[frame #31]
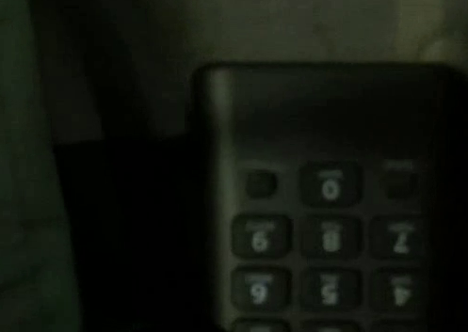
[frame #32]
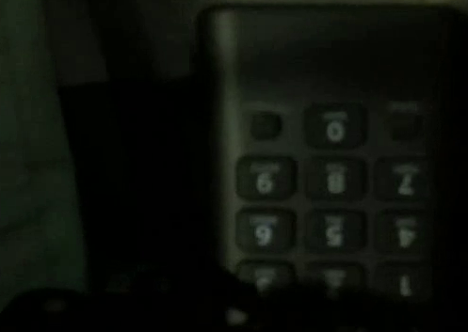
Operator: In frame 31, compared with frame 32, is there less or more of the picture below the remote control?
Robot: less
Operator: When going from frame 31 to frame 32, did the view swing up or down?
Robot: down
